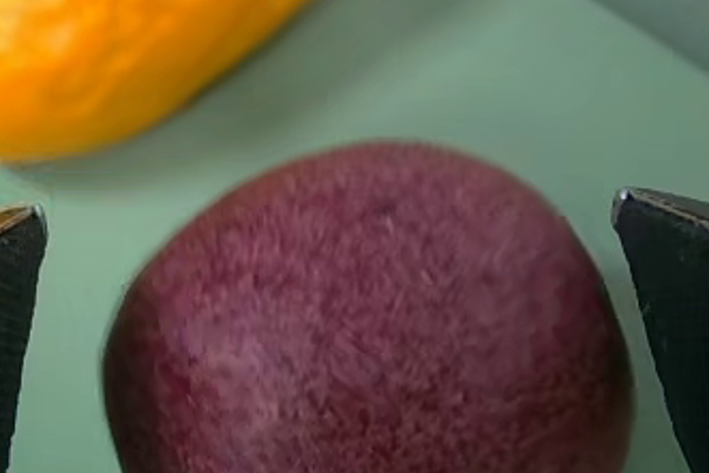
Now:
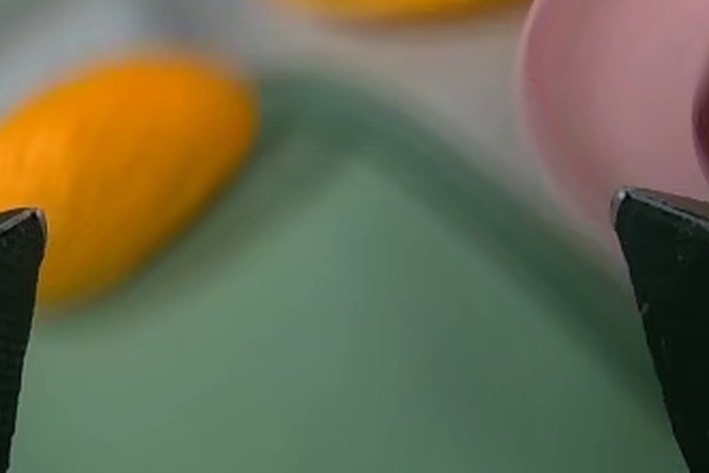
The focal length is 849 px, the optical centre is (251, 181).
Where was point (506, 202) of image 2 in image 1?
out of view
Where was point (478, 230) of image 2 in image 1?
out of view
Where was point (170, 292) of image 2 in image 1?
[249, 136]
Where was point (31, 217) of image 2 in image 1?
on the gripper
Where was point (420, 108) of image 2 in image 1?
out of view
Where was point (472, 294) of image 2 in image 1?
out of view
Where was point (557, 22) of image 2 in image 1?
out of view
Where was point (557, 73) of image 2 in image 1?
out of view
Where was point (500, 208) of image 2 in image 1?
out of view
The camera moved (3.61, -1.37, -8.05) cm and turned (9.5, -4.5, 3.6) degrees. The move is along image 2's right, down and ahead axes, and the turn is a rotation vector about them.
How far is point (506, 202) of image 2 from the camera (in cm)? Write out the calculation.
Match in image 1: out of view, so can't triangulate
Depth ≈ 21.7 cm
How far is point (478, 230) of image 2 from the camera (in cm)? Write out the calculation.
Match in image 1: out of view, so can't triangulate
Depth ≈ 21.4 cm
